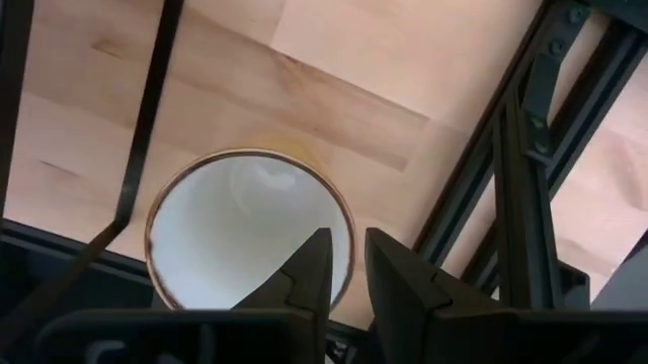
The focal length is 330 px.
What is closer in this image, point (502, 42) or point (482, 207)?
point (502, 42)

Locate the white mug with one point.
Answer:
(248, 233)

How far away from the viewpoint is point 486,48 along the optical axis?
9.42 inches

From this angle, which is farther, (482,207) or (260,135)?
(482,207)

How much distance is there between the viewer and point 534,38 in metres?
0.228

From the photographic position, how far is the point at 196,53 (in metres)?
0.224

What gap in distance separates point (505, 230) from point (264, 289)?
0.169m

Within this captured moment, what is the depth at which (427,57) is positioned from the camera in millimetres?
238

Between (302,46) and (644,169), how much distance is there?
305mm

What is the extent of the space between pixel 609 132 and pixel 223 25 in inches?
12.25

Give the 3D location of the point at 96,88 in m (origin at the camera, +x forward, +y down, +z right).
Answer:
(0.226, -0.066, -0.157)

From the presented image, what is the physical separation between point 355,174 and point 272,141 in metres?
0.070

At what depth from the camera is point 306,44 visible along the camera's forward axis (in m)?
0.229

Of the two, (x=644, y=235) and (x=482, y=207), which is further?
(x=644, y=235)

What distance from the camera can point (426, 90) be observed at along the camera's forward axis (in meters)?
0.246

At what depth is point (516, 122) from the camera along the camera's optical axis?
212 mm

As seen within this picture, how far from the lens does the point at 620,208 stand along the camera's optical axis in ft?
0.949

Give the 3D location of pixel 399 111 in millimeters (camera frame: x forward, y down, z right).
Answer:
(249, -54, 58)
